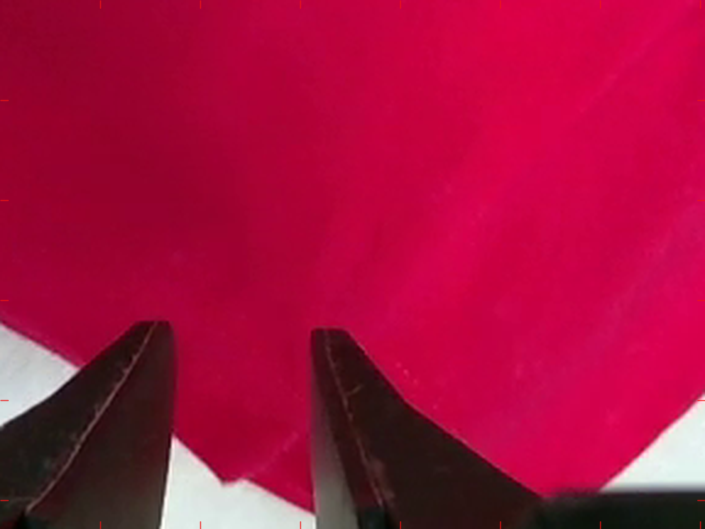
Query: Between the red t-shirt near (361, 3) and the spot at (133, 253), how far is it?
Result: approx. 6.0 centimeters
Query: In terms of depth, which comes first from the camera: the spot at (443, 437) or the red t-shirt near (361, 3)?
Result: the spot at (443, 437)
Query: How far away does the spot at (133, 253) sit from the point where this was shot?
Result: approx. 17.2 centimeters
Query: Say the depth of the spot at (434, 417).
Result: approx. 20.6 centimeters
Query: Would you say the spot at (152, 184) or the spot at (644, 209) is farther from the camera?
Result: the spot at (644, 209)
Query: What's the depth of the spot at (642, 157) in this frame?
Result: approx. 19.3 centimeters
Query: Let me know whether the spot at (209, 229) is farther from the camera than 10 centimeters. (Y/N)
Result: Y
